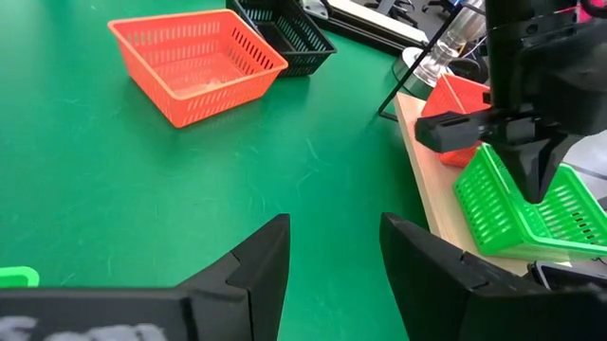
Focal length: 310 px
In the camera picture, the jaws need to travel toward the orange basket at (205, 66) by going up.
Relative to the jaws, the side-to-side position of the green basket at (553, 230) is 11 inches right.
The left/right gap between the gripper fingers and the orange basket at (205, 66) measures 5 inches left.
